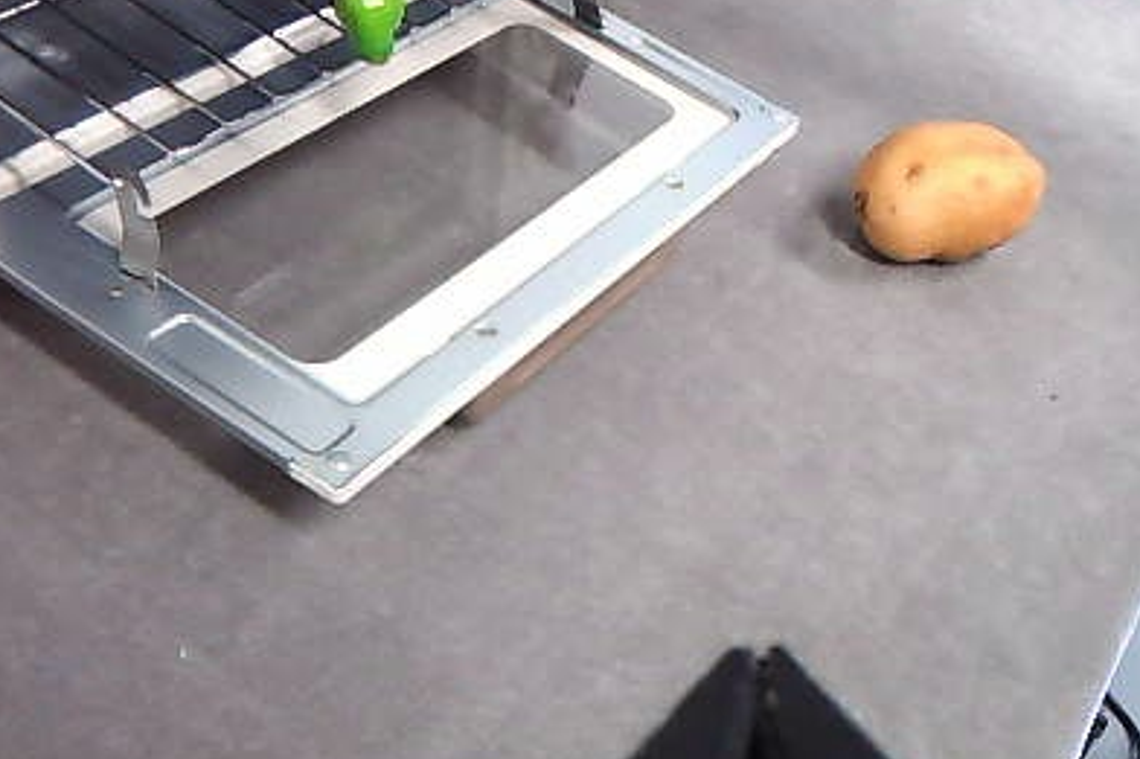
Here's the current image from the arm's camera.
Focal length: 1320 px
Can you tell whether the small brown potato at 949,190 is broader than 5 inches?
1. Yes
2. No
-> 2. No
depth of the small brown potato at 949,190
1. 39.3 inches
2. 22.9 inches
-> 2. 22.9 inches
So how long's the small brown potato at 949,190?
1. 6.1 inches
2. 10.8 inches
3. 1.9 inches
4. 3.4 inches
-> 4. 3.4 inches
